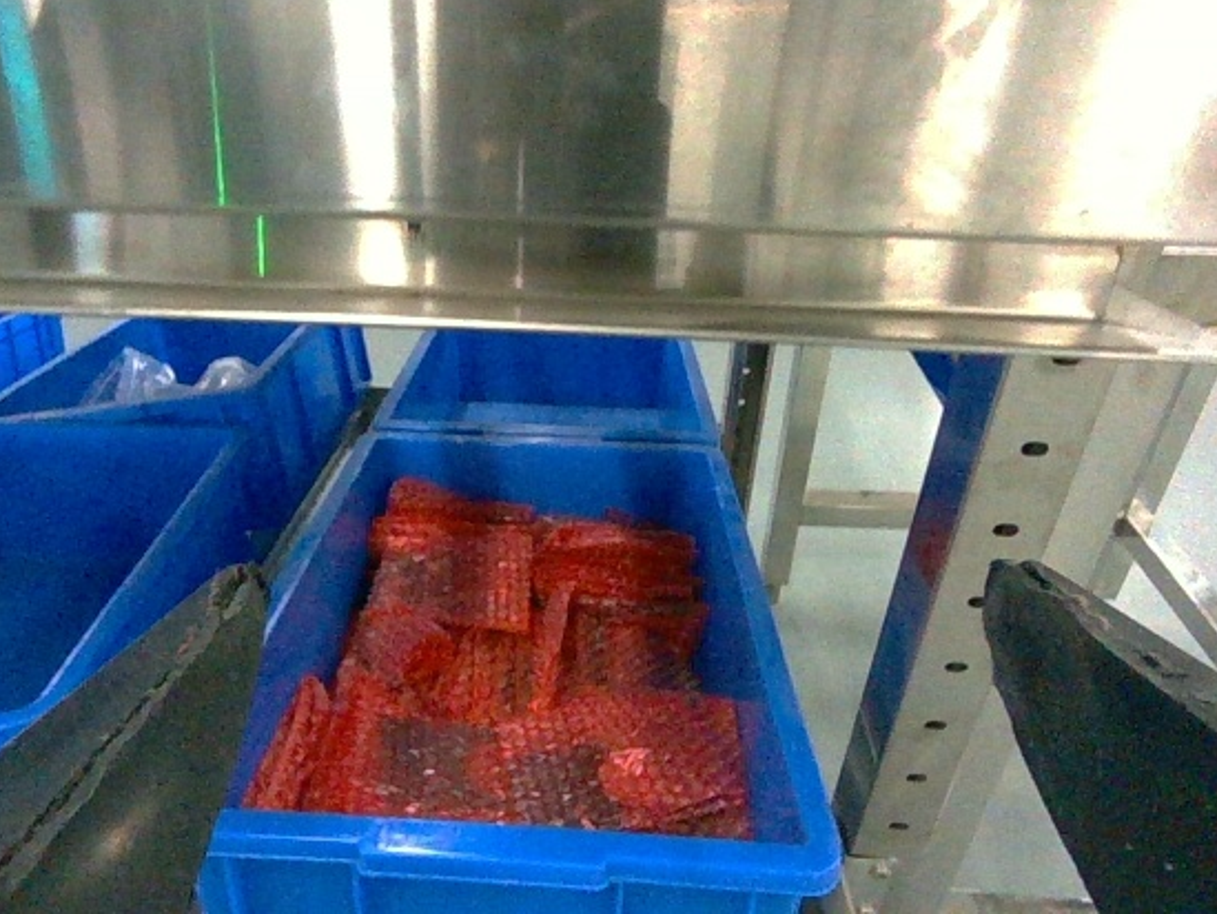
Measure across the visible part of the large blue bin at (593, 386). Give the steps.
True size ≈ 33.9 cm
Endpoints: (399, 378), (705, 392)
Size in pixels = √((705 − 399)² + (392 − 378)²) = 306 px
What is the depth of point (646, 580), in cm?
77.9
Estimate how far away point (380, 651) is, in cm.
69.0
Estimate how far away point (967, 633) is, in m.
0.484
